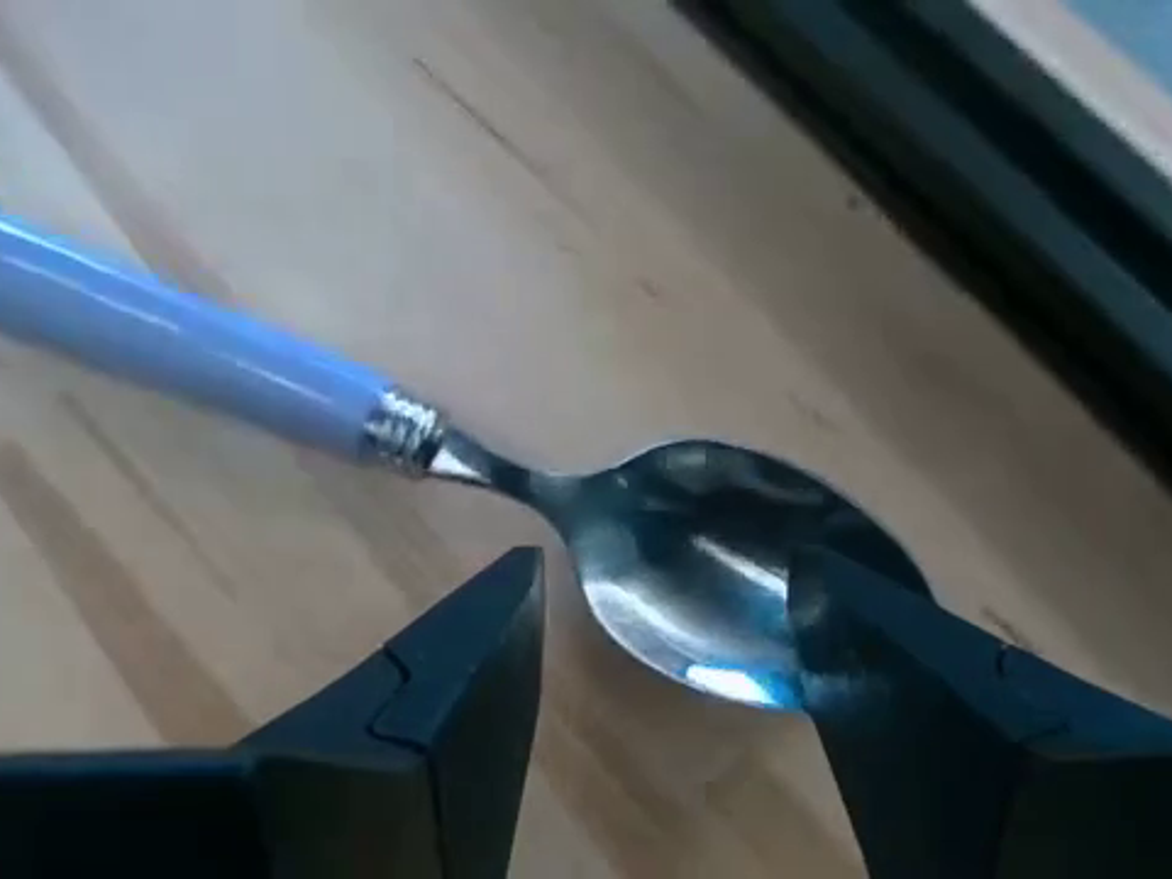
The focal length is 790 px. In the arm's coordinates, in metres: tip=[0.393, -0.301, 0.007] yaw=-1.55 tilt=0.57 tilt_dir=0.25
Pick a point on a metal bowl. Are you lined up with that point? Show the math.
Metal bowl: at (699, 567)
Spot straight below the gripper: (679, 577)
Offset right in the image ~ 0.003 m
Offset up in the image ~ 0.001 m
Image right, in the arm's axes = (cos(yaw), sin(yaw)) = (cos(-1.55), sin(-1.55)) = (0.021, -1.000)
Image up, in the arm's axes = (-sin(yaw), cos(yaw)) = (1.000, 0.021)
Move = offset right * image right + offset up * image up = 0.003 * (0.021, -1.000) + 0.001 * (1.000, 0.021) = (0.001, -0.003) m
New position = tip + move = (0.393, -0.301) + (0.001, -0.003) = (0.394, -0.304) m
Distance to move = sqrt(0.001**2 + (-0.003)**2) = 0.003 m
Lined up (within 0.02 m)? 0.003 < 0.02, so yes
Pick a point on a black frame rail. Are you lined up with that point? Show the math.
Black frame rail: at (1077, 269)
Spot straight below the gripper: (679, 577)
Offset right in the image ~ 0.052 m
Offset up in the image ~ 0.039 m
Image right, in the arm's axes = (cos(yaw), sin(yaw)) = (cos(-1.55), sin(-1.55)) = (0.021, -1.000)
Image up, in the arm's axes = (-sin(yaw), cos(yaw)) = (1.000, 0.021)
Move = offset right * image right + offset up * image up = 0.052 * (0.021, -1.000) + 0.039 * (1.000, 0.021) = (0.040, -0.051) m
New position = tip + move = (0.393, -0.301) + (0.040, -0.051) = (0.433, -0.352) m
Distance to move = sqrt(0.040**2 + (-0.051)**2) = 0.065 m
Lined up (within 0.02 m)? 0.065 >= 0.02, so no
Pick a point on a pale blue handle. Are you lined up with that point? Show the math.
Pale blue handle: at (150, 330)
Spot straight below the gripper: (679, 577)
Offset right in the image ~ -0.079 m
Offset up in the image ~ 0.037 m
Image right, in the arm's axes = (cos(yaw), sin(yaw)) = (cos(-1.55), sin(-1.55)) = (0.021, -1.000)
Image up, in the arm's axes = (-sin(yaw), cos(yaw)) = (1.000, 0.021)
Move = offset right * image right + offset up * image up = -0.079 * (0.021, -1.000) + 0.037 * (1.000, 0.021) = (0.035, 0.080) m
New position = tip + move = (0.393, -0.301) + (0.035, 0.080) = (0.428, -0.221) m
Distance to move = sqrt(0.035**2 + 0.080**2) = 0.087 m
Lined up (within 0.02 m)? 0.087 >= 0.02, so no
